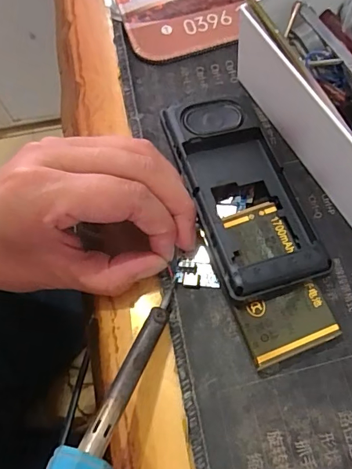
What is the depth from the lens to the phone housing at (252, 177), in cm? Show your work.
Opposite edges: (207, 99), (283, 292)
Real span across the line of sight ≈ 11.2 cm
Apparent span = √((283 - 207)² + (292 - 99)²) = 207 px
Focal length ≈ 430 px
Distance from the camera = focal length × real span / apparent span = 430 × 11.2 / 207 = 23.3 cm
